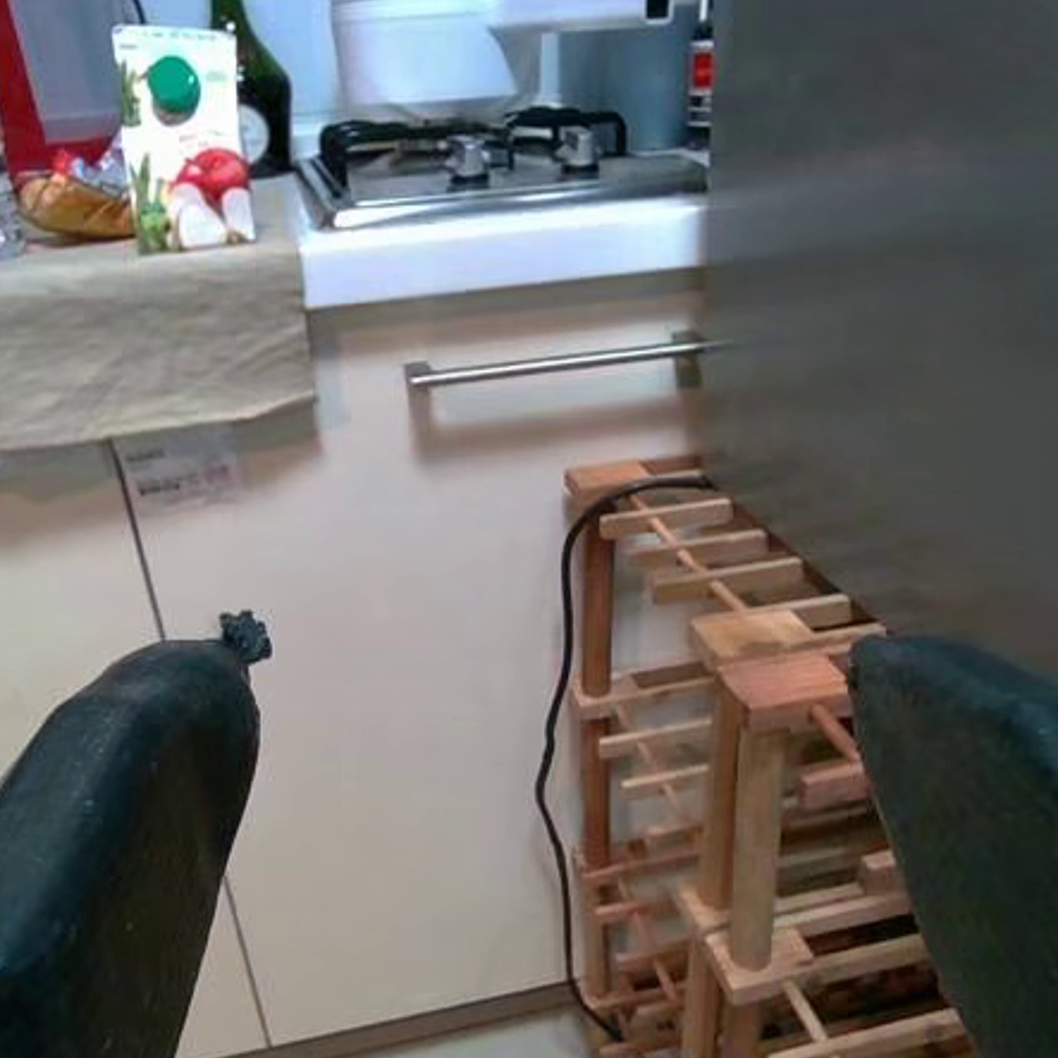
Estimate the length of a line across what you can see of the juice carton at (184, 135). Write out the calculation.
Real size ≈ 6.4 cm
Opposite edges: (124, 141), (240, 130)
Size in the image = √((240 − 124)² + (141 − 130)²) = 117 px
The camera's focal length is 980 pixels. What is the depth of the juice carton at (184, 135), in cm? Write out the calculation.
Distance from the camera = focal length × real size ÷ size in the image = 980 × 6.4 ÷ 117 = 53.6 cm
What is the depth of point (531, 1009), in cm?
95.2
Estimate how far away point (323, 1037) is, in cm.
91.5
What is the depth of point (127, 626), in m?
0.649
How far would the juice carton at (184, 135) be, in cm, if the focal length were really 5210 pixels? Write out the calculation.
Distance from the camera = focal length × real size ÷ size in the image = 5210 × 6.4 ÷ 117 = 285.0 cm
